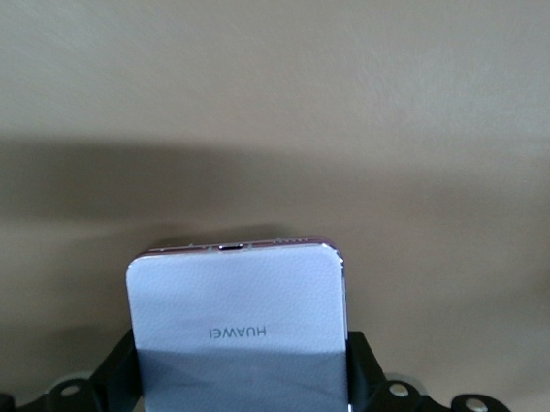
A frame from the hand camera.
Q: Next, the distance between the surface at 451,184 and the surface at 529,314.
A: 6.3 inches
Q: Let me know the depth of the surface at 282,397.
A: 5.3 inches
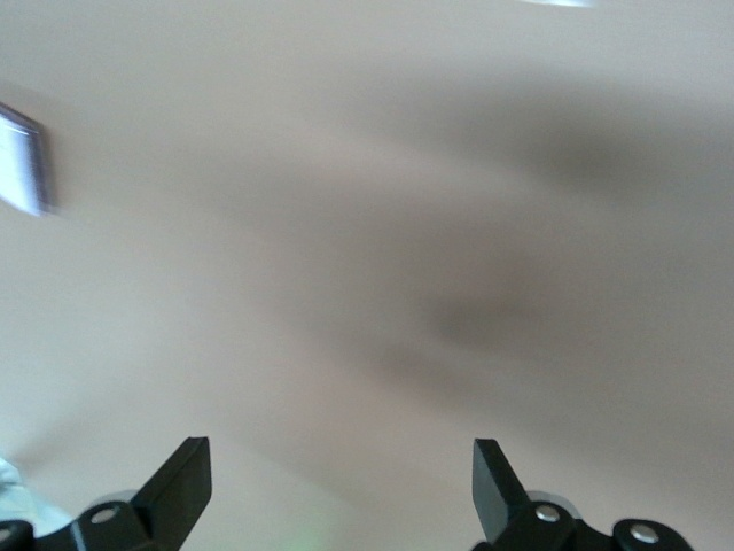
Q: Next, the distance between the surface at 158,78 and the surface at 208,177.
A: 2.8 inches
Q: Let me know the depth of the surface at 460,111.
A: 9.1 inches
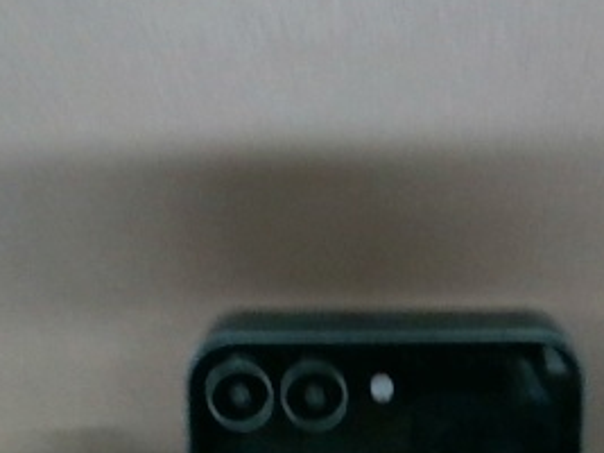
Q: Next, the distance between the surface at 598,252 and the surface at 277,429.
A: 2.7 inches
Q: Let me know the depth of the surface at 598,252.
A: 6.4 inches
